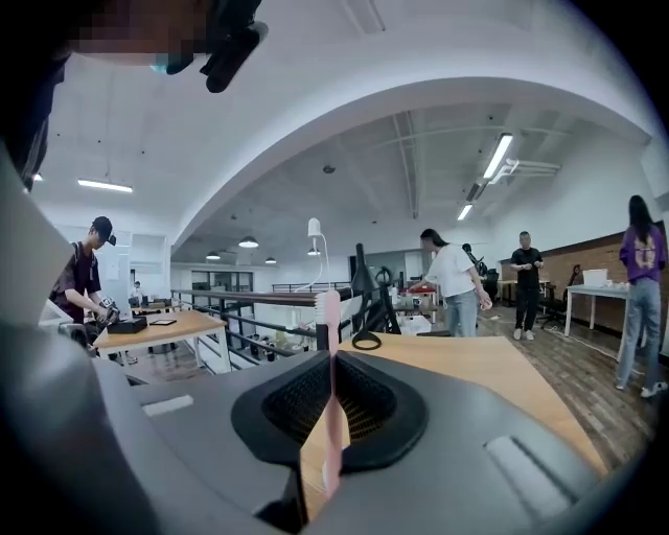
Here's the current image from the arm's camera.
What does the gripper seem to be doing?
Holding or picking up a toothbrush

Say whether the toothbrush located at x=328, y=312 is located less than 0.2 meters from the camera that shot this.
Yes.

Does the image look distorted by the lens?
Yes, it has a wide fisheye distortion

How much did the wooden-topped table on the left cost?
Can't tell from the photo

